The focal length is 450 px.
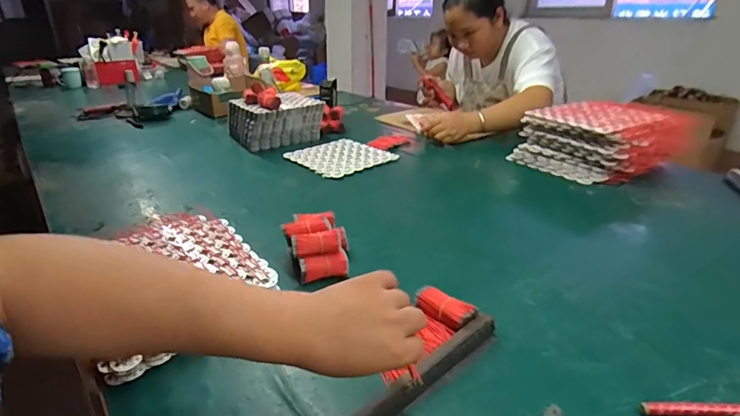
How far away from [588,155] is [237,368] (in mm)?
854

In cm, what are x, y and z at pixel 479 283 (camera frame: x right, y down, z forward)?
(15.4, 10.9, 67.0)

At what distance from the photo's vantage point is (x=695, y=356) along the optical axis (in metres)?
0.530

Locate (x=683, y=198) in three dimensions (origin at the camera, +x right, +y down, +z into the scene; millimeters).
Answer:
(591, -18, 922)

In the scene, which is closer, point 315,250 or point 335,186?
point 315,250

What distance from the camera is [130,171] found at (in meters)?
1.127

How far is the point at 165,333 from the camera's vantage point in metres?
0.329

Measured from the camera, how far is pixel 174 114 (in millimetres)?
1686

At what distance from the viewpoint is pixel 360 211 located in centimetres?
93.0

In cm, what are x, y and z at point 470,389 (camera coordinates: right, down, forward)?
(9.8, 18.1, 46.0)

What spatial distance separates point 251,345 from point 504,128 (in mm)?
1109

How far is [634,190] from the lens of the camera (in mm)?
970

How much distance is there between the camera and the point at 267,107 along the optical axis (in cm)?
123.8

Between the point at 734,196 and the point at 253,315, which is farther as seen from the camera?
the point at 734,196

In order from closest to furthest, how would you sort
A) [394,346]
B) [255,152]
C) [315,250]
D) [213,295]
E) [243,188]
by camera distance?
[213,295], [394,346], [315,250], [243,188], [255,152]

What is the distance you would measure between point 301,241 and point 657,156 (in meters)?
0.826

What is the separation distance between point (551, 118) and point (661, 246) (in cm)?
39.4

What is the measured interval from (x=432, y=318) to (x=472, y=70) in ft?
4.132

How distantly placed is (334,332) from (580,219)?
2.439 ft

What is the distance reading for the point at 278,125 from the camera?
4.025ft

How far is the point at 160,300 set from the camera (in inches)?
12.64

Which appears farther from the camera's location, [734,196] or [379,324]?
[734,196]

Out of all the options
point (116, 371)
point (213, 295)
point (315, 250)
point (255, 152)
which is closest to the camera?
point (213, 295)
